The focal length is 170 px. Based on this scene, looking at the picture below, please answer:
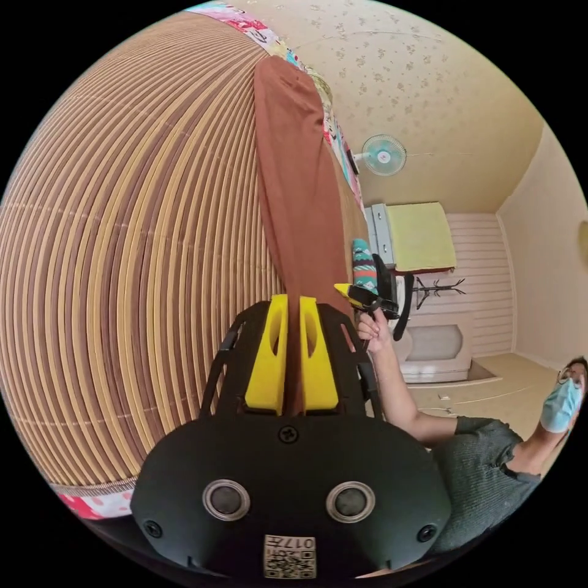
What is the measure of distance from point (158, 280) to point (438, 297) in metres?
3.077

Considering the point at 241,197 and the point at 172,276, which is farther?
the point at 241,197

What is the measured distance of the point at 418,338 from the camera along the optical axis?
2.300m

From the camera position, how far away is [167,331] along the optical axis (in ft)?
0.333

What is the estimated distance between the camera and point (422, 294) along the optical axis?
2246 mm

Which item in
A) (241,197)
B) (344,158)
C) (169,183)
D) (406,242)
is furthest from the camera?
(406,242)

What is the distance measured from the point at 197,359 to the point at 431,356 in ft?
10.432

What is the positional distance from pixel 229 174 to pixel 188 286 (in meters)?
0.126

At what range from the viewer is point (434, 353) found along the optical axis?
215.5 centimetres

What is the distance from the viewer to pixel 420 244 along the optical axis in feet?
6.673

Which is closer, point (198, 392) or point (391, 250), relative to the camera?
point (198, 392)

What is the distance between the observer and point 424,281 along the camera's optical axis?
221.7 centimetres

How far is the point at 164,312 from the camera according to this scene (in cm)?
10.0

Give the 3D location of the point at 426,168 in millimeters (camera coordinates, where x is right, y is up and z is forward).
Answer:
(1551, 1541, 1320)

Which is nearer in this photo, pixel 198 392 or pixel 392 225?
pixel 198 392

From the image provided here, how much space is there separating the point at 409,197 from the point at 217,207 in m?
2.867

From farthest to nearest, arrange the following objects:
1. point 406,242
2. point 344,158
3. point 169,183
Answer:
1. point 406,242
2. point 344,158
3. point 169,183

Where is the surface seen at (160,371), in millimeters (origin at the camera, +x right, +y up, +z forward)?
(-93, -50, 92)

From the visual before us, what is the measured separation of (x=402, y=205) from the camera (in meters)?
2.116

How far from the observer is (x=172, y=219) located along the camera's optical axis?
104 millimetres

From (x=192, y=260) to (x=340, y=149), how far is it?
1.300 metres

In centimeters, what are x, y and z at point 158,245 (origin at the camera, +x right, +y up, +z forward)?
(-9.7, 3.8, 9.7)

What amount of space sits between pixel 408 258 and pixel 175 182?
269.9 cm
